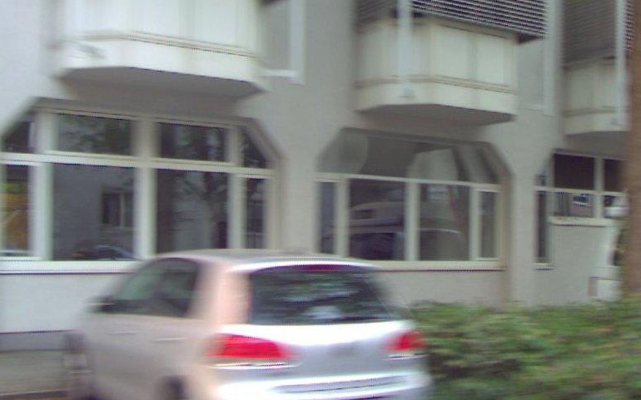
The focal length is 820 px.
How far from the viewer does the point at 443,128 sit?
13873 millimetres

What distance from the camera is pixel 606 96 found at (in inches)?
584

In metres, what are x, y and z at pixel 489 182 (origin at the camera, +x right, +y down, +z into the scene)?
(2.99, -0.29, 14.82)

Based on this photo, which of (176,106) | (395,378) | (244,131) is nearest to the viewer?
(395,378)

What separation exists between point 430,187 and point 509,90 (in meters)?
3.39

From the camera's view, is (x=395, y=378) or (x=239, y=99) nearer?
(x=395, y=378)

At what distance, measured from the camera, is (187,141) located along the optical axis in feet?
49.9

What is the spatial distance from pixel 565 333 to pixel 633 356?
2.10m

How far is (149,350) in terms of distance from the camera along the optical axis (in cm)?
567

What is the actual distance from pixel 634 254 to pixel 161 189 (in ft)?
35.2

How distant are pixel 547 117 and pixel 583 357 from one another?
9.31 metres

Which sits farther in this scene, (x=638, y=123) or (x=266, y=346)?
(x=638, y=123)

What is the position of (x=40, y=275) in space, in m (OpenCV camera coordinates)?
(-3.59, 0.93, 10.27)

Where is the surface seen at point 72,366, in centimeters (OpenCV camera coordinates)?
(-236, 151, 759)

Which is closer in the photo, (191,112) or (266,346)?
(266,346)

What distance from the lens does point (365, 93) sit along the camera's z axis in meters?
12.5

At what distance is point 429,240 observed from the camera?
627 inches

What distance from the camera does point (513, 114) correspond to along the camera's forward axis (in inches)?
583

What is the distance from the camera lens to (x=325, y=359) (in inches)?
203

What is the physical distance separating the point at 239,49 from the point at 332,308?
5.86 meters

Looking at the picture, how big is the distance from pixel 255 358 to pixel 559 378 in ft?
8.42

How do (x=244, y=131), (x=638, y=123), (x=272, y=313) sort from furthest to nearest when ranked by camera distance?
(x=244, y=131) → (x=638, y=123) → (x=272, y=313)

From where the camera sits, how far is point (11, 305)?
10.1 metres
